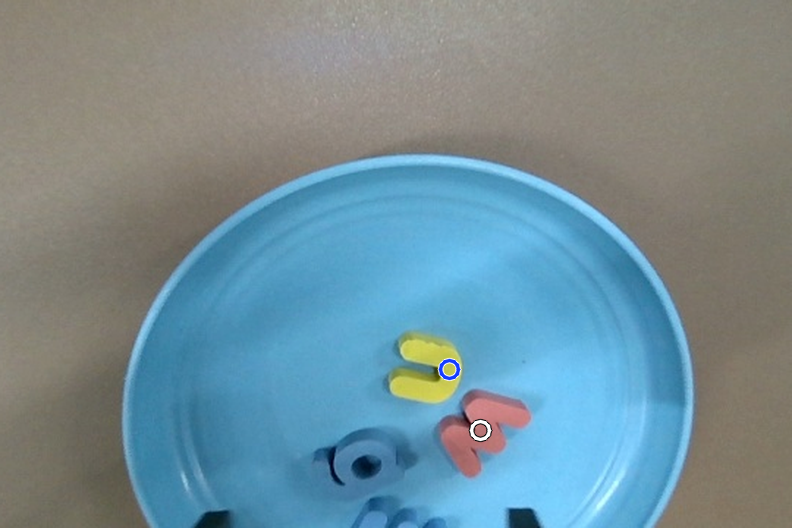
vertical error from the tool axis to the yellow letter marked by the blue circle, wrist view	Up 3.7 cm.
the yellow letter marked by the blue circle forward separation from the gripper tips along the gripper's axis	4.6 cm.
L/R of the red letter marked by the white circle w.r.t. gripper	Right.
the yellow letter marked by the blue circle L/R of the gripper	Right.
